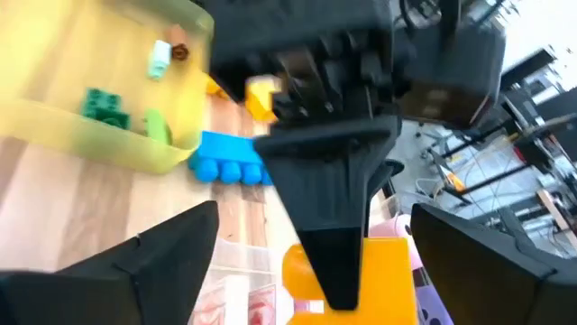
Q: Point (173, 289) and point (555, 81): which of them is farther from the lens?
A: Point (555, 81).
Q: how far point (203, 295) from point (80, 118)
A: 18.6 centimetres.
Q: Can you tell how far point (551, 152) is from the camera?
A: 264.9 centimetres.
Q: Guess how far point (203, 295) is from the lens.
A: 27.2 centimetres.
